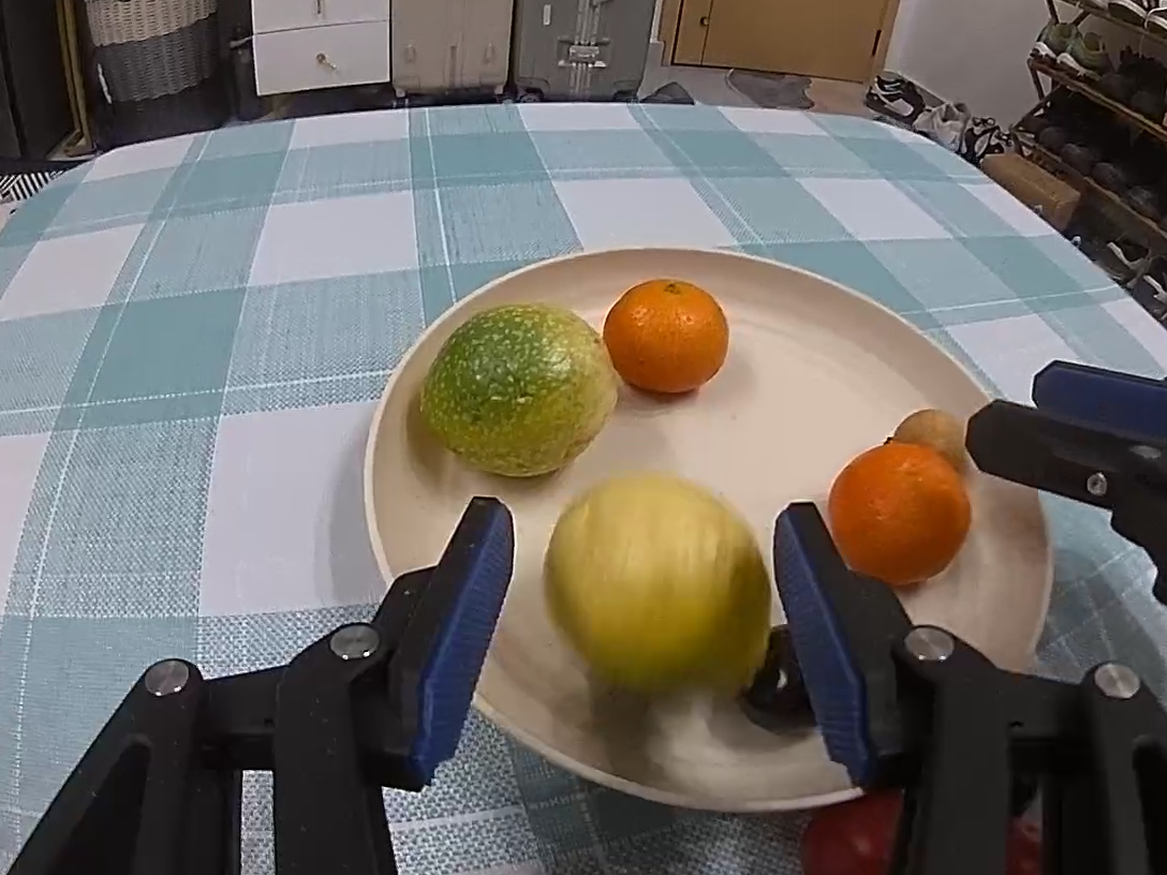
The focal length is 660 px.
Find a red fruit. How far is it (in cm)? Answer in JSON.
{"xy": [858, 846], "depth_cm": 10.8}
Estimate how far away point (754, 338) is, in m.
0.282
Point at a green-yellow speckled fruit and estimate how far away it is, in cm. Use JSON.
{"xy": [517, 389], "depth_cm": 18.2}
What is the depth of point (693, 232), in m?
0.365
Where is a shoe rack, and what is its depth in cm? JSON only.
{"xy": [1160, 25], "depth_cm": 115.1}
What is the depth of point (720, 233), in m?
0.369
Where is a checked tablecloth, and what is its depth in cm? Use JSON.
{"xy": [157, 359], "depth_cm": 22.7}
